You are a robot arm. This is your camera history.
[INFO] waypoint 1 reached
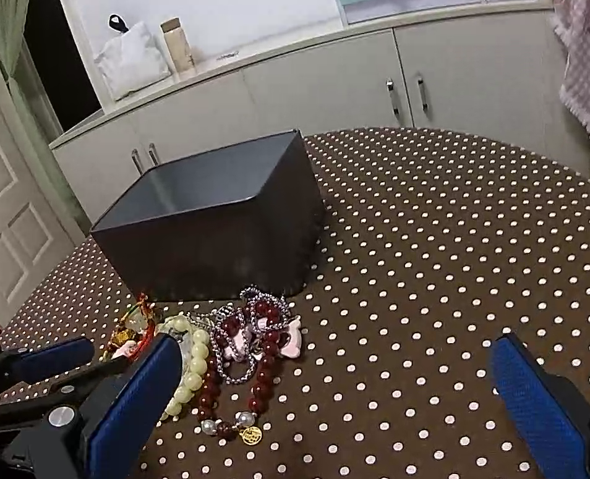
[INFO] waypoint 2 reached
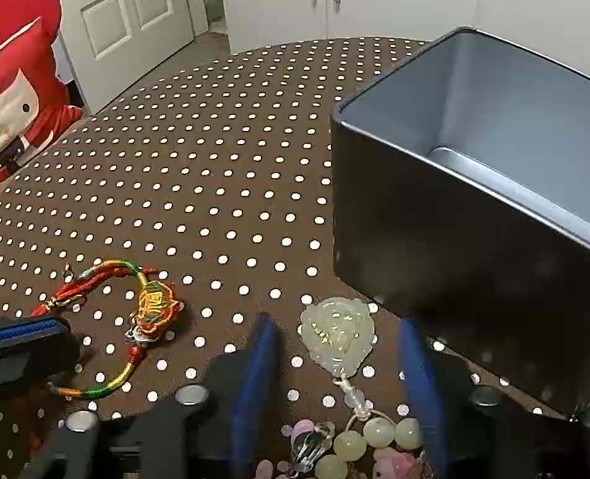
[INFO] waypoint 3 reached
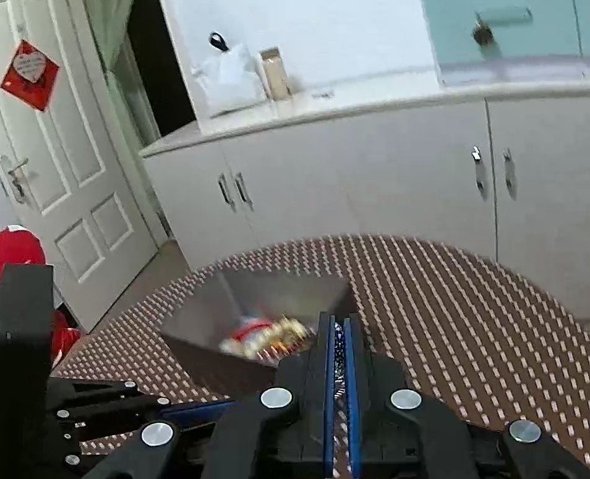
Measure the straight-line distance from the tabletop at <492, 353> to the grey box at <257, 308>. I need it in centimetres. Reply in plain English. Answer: The estimated distance from the grey box at <257, 308> to the tabletop at <492, 353> is 21.5 centimetres.
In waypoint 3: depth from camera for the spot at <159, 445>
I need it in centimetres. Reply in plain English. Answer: The camera is separated from the spot at <159, 445> by 6.5 centimetres.
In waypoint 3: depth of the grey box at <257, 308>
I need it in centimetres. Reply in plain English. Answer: Looking through the camera, the grey box at <257, 308> is about 36.5 centimetres away.
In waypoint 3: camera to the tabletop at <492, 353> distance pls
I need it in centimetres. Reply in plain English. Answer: The distance between the lens and the tabletop at <492, 353> is 25.4 centimetres.
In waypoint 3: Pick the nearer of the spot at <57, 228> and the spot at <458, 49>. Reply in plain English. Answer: Weighing the spot at <57, 228> against the spot at <458, 49> for camera distance, the nearer is the spot at <458, 49>.
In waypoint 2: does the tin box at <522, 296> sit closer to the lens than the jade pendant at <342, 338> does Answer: yes
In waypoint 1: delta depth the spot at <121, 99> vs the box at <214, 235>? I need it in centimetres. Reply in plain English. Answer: The distance from the camera to the spot at <121, 99> exceeds that to the box at <214, 235> by 109.0 centimetres.
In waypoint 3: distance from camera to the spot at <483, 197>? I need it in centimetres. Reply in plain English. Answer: The distance between the camera and the spot at <483, 197> comes out to 83.5 centimetres.
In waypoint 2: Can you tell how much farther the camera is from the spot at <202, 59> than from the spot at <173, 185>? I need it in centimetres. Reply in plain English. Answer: Subtracting the depth of the spot at <173, 185> from that of the spot at <202, 59> gives 160.4 centimetres.
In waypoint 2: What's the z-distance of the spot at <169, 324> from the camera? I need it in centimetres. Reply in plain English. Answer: Looking through the camera, the spot at <169, 324> is about 13.3 centimetres away.
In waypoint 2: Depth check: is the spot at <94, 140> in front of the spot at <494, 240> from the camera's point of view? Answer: no
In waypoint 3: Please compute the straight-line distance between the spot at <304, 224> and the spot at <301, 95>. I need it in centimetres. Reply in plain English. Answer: A straight line from the spot at <304, 224> to the spot at <301, 95> would be 47.2 centimetres long.
